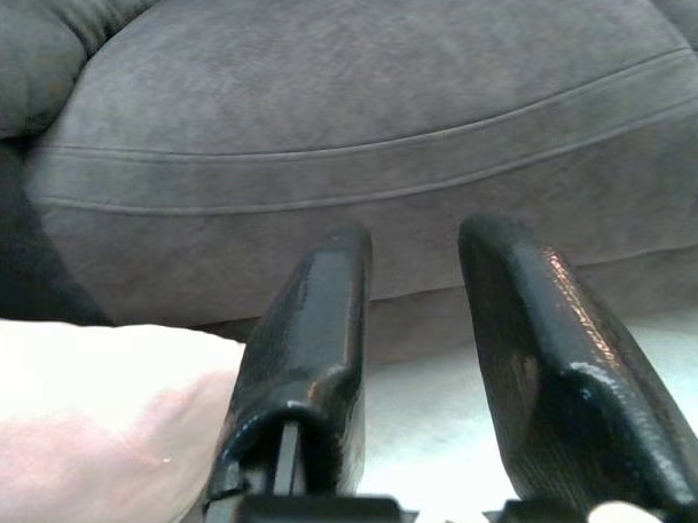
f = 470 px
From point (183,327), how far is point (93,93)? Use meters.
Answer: Approximately 0.198m.
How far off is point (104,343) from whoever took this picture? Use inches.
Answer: Approximately 12.7in.
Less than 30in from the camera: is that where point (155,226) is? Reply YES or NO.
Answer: YES.
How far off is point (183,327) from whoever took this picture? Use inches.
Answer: That's 16.0in.
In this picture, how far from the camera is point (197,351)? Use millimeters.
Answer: Its depth is about 315mm.
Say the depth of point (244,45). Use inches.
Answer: About 13.5in.
